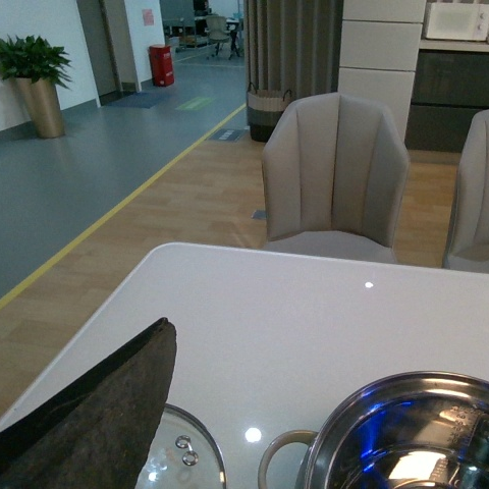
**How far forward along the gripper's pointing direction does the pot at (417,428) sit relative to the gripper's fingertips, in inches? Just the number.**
6.4

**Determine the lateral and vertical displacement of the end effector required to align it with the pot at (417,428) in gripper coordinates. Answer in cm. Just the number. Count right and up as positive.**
[+9.6, -25.9]

